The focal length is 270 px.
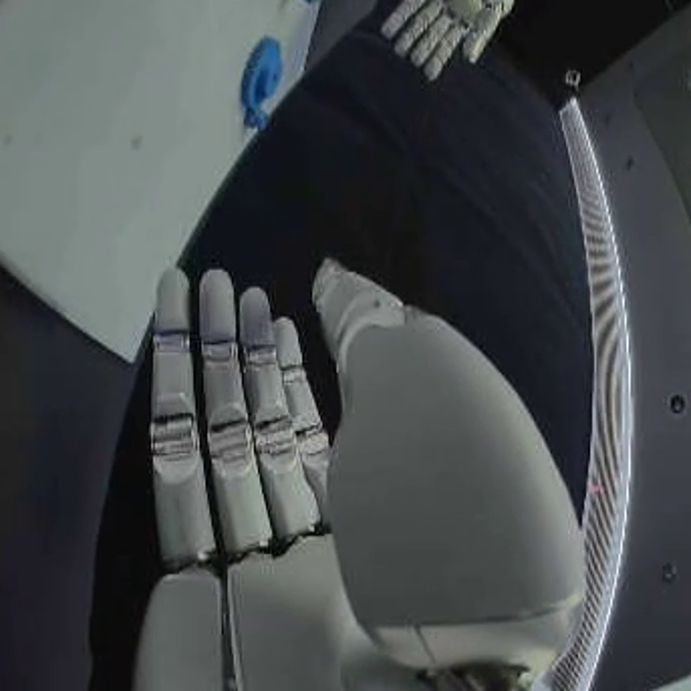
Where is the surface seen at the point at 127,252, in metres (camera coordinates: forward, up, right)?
(0.169, 0.059, -0.167)

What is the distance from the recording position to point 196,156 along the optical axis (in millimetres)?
212

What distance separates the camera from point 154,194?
0.567 ft

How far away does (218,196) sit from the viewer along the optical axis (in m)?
0.297

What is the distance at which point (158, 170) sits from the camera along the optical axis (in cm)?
16.4

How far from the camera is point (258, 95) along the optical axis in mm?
246

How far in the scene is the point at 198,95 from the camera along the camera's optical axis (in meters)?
0.166

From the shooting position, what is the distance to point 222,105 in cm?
21.0

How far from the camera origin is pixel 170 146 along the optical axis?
0.540ft

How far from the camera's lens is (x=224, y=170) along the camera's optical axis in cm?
28.4
